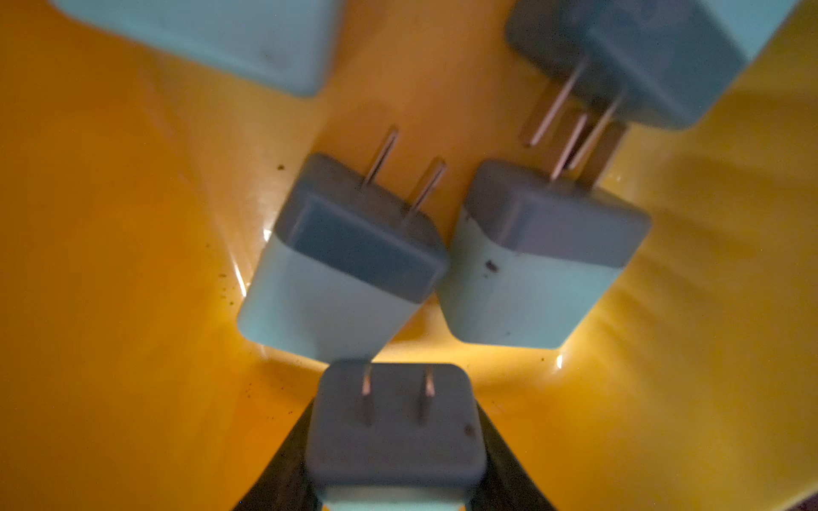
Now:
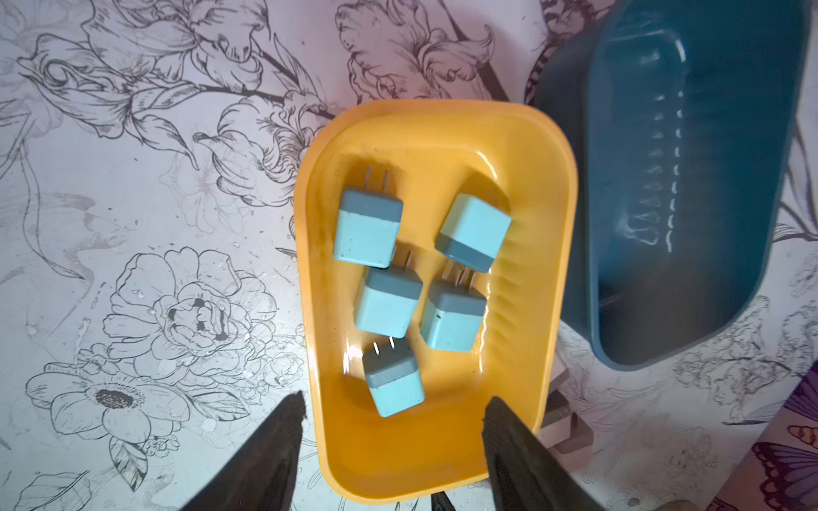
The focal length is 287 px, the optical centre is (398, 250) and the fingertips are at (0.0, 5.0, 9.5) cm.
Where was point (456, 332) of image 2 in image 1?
[536, 311]
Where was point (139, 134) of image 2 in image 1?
out of view
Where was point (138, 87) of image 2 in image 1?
out of view
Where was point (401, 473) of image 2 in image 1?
out of view
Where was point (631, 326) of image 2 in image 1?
out of view
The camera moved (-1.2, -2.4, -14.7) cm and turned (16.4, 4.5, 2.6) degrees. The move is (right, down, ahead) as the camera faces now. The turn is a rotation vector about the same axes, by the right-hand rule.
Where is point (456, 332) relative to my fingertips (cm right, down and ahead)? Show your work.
Same point in image 1: (536, 311)
Lens distortion: small
With the camera's turn undone = (536, 311) rotated by (-16.4, -4.5, -2.6) degrees = (527, 394)
Disparity in x = 527 - 456 = 71 px
Pixels from centre = 527 - 398 = 129 px
Depth = (focal length × move right - pixels from centre × move ahead) / disparity = (287 × (-1.2) - 129 × (-14.7)) / 71 = (-344.4 - (-1896.3)) / 71 = 1551.9 / 71 = 21.9 cm
Right of the camera ≈ 4.5 cm
Down from the camera ≈ 5.9 cm
From the fingertips = (right, down, depth) - fingertips = (4.5, 5.9, 21.9) - (0.0, 5.0, 9.5) = (4.5, 0.9, 12.4) cm
Between the fingers? no
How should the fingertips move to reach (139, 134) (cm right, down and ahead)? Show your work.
Same point in image 1: out of view, so can't triangulate
Estimated depth ≈ 17.4 cm
Right of the camera ≈ -15.7 cm
Down from the camera ≈ -6.6 cm
From the fingertips = (right, down, depth) - fingertips = (-15.7, -6.6, 17.4) - (0.0, 5.0, 9.5) = (-15.7, -11.6, 7.9) cm
Between the fingers? no
